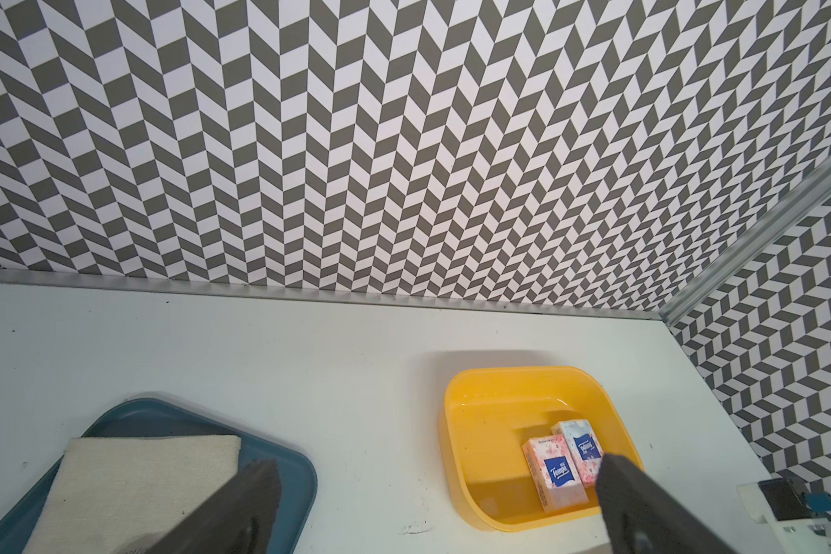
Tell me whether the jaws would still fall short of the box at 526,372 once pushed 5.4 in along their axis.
Yep

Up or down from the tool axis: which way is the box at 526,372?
Down.

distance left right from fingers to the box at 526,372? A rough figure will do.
15 cm to the right.

